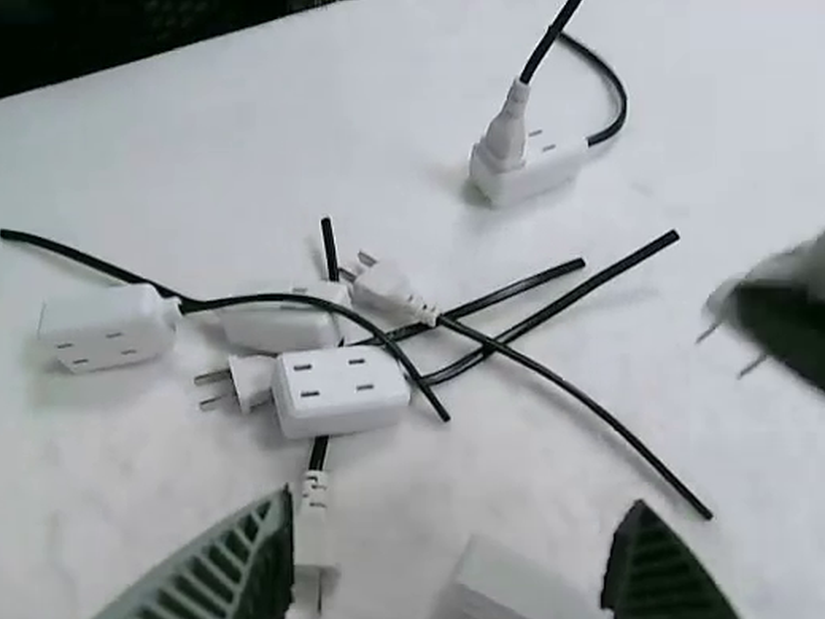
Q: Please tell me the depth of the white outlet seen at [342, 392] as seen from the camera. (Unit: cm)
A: 26.4 cm.
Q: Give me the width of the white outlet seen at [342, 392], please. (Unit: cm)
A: 3.3 cm.
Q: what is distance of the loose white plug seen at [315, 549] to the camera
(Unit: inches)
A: 9.9 in.
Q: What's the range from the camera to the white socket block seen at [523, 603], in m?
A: 0.219 m.
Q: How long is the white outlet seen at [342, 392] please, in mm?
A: 51 mm.
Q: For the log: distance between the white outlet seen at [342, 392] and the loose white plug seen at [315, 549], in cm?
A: 5.7 cm.
